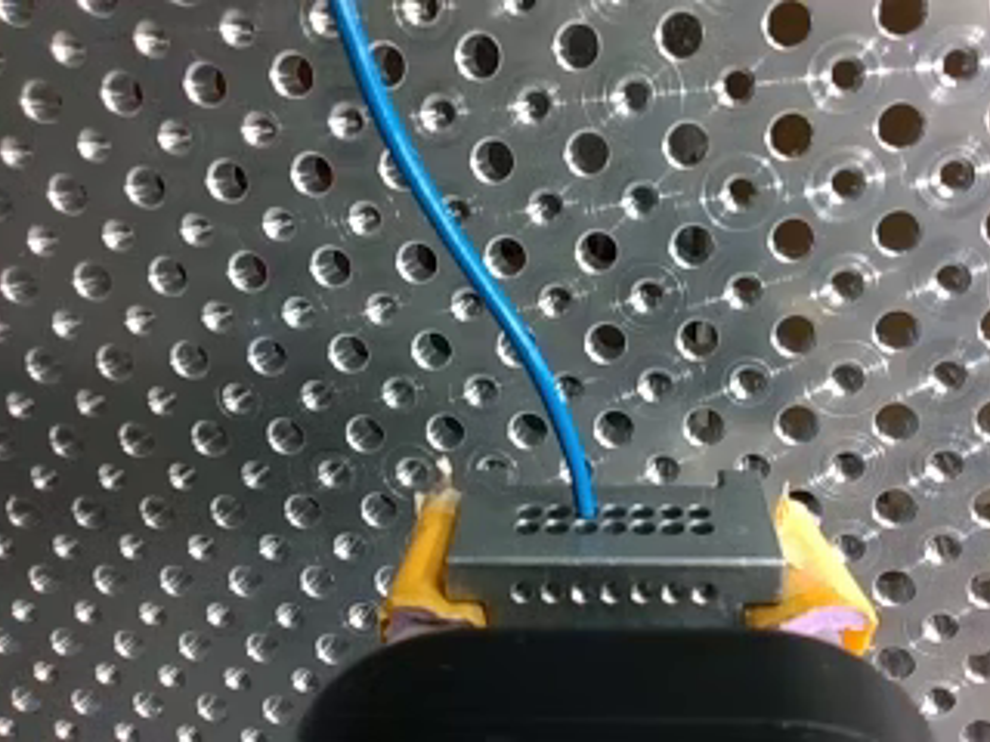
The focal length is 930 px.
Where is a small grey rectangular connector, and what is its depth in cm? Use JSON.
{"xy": [672, 561], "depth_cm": 11.9}
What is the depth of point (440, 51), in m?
0.186
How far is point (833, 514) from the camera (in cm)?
20.7
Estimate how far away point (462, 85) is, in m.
0.188
